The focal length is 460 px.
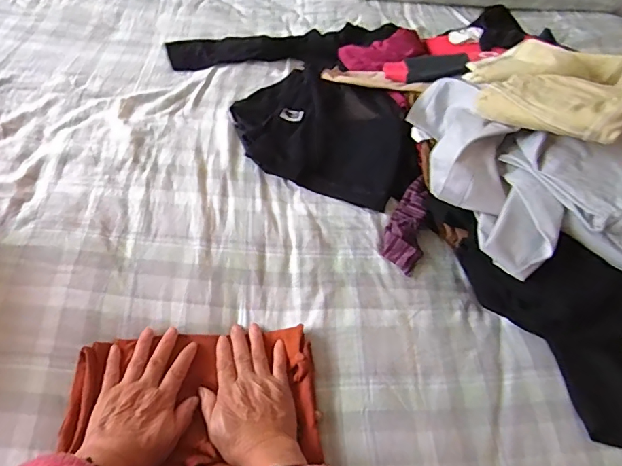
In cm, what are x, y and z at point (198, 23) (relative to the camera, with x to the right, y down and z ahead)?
(-25.9, -48.2, 104.4)

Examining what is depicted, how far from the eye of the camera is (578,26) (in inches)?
51.62

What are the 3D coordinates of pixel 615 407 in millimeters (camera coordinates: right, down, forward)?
(358, 205, 554)

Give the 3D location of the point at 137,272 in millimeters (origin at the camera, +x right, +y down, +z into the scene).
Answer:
(-227, 52, 590)

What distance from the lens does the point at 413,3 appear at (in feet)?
4.178

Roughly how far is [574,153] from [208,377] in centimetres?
56.7

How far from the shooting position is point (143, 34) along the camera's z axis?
3.237 ft

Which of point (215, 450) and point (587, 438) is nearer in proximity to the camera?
point (215, 450)

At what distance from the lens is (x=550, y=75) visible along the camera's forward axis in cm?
65.3

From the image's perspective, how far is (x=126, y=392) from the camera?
49.0 cm

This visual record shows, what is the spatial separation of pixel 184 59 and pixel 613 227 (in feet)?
2.628

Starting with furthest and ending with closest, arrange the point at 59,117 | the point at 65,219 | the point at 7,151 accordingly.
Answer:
the point at 59,117, the point at 7,151, the point at 65,219

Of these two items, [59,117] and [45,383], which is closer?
[45,383]

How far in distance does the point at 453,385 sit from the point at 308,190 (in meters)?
0.352

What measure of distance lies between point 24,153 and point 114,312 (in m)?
0.345

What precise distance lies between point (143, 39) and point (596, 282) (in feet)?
3.107

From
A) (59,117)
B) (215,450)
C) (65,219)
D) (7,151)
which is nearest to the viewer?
(215,450)

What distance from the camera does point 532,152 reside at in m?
0.619

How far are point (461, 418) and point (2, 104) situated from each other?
2.827 ft

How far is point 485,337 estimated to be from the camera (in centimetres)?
61.0

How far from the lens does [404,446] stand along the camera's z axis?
512 millimetres

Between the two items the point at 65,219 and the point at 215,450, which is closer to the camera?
the point at 215,450

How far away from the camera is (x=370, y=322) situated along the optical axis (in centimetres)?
59.1
